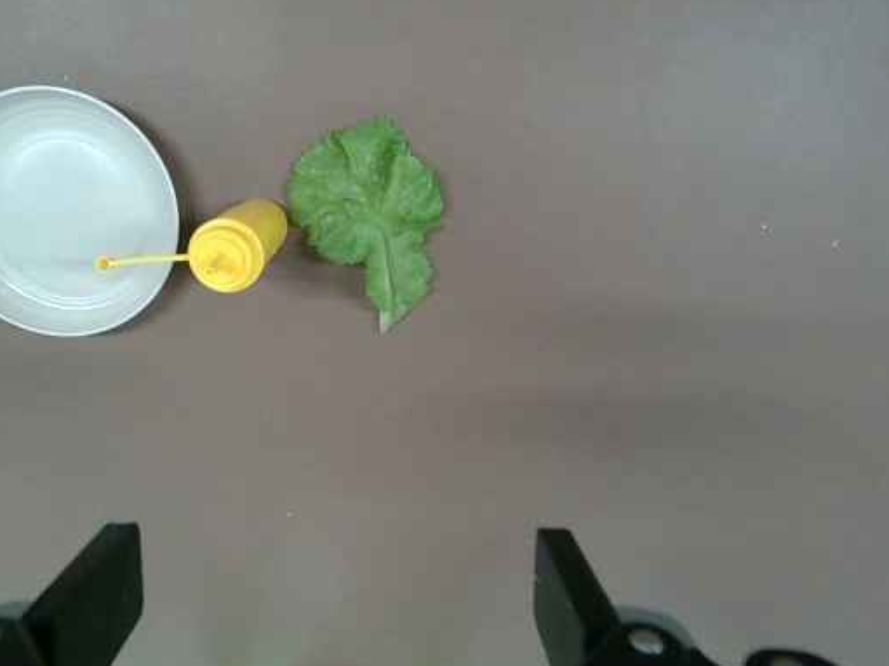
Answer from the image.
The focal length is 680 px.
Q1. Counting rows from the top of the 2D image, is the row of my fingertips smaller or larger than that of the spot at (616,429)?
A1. Larger.

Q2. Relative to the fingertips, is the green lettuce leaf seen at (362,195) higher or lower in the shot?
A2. Higher.

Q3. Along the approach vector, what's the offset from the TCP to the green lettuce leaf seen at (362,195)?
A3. ~39.4 centimetres.

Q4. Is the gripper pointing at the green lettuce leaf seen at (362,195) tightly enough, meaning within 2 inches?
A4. No.

